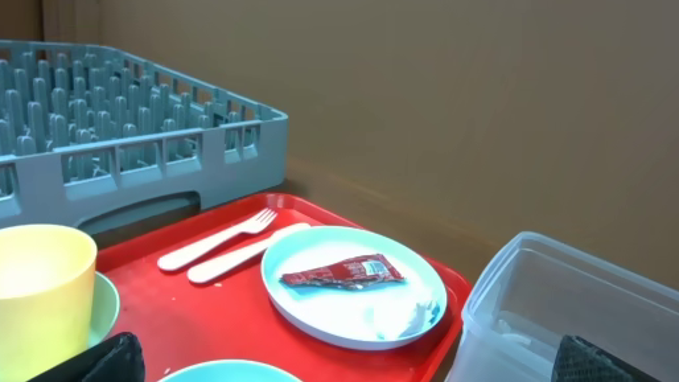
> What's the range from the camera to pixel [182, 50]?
32.9 inches
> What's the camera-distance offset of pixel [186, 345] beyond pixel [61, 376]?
10.1 inches
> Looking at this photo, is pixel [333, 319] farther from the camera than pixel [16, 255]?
yes
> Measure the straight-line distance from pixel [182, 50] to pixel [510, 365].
31.7 inches
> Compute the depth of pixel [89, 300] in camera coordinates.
10.5 inches
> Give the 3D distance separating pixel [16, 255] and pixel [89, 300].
2.3 inches
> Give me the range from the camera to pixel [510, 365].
9.6 inches
